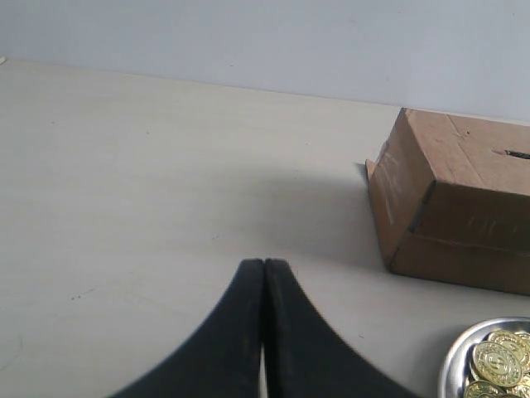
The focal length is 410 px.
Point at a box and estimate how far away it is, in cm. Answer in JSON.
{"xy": [464, 200], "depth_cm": 31.5}
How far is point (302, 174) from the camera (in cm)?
48.3
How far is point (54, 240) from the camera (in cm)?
35.3
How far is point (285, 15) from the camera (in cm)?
60.2
